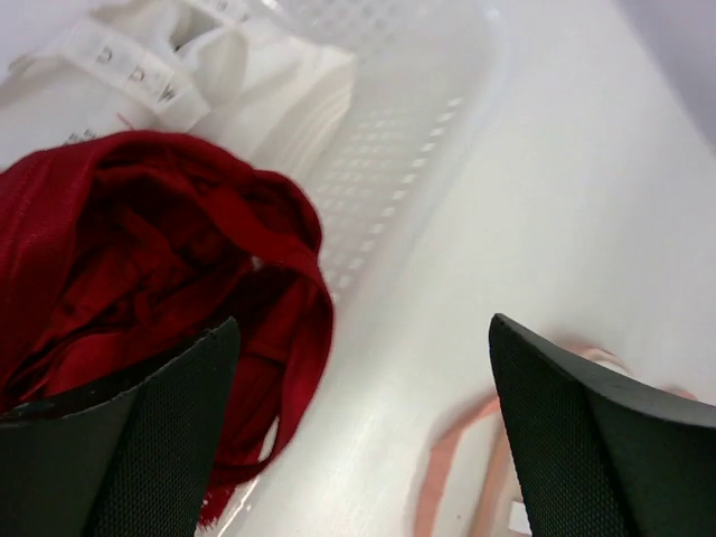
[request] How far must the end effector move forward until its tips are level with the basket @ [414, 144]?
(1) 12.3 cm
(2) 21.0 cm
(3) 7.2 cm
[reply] 2
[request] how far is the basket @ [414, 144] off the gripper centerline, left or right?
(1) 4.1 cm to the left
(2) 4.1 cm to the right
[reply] 2
